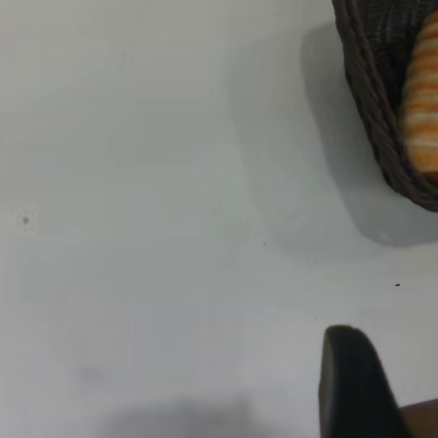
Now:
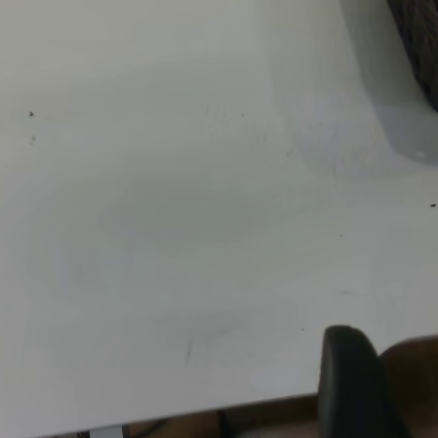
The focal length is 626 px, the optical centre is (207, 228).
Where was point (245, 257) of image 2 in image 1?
[231, 347]
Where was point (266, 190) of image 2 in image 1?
[246, 280]
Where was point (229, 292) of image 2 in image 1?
[218, 381]
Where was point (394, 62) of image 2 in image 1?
[357, 145]
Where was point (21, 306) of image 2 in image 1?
[32, 407]
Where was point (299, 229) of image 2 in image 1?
[277, 316]
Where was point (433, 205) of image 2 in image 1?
[397, 285]
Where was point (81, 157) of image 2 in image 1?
[74, 259]
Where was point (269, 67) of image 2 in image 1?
[241, 157]
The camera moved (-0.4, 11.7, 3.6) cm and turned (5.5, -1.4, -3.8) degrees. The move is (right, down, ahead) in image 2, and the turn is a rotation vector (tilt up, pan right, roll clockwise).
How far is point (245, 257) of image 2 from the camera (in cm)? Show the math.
In image 1: (231, 347)
Lens distortion: small
Corrected for the turn = (231, 347) rotated by (-5.5, 1.4, 3.8) degrees = (237, 413)
Disparity in y = 413 - 257 = 156 px
Pixels from centre = 413 - 228 = 185 px
Depth = (focal length * move down - pixels from centre * move ahead) / disparity = (626 * 11.7 - 185 * 3.6) / 156 = (7324.2 - 666) / 156 = 6658.2 / 156 = 42.7 cm
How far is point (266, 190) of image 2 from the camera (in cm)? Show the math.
In image 1: (246, 280)
Lens distortion: small
Corrected for the turn = (246, 280) rotated by (-5.5, 1.4, 3.8) degrees = (256, 344)
Disparity in y = 344 - 190 = 154 px
Pixels from centre = 344 - 228 = 116 px
Depth = (focal length * move down - pixels from centre * move ahead) / disparity = (626 * 11.7 - 116 * 3.6) / 154 = (7324.2 - 417.6) / 154 = 6906.6 / 154 = 44.8 cm
